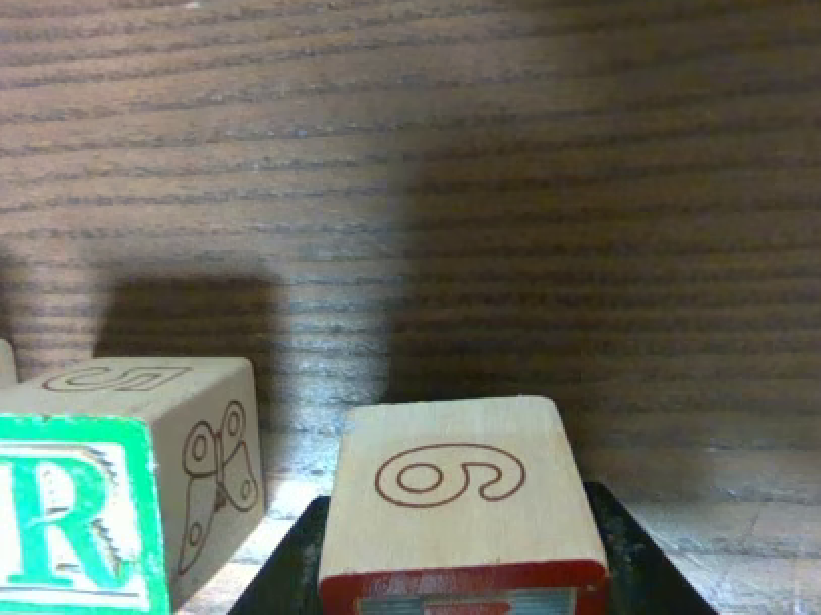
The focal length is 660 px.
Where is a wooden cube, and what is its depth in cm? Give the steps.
Position in the image: (462, 575)
Edges: (325, 538), (598, 538)
Span in the image = 598 - 325 = 273 px
True span ~ 3.0 cm
Distance from the camera = focal length * true span / span in the image = 660 * 3.0 / 273 = 7.3 cm
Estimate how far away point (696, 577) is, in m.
0.104
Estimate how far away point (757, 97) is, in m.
0.091
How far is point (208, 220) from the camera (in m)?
0.104
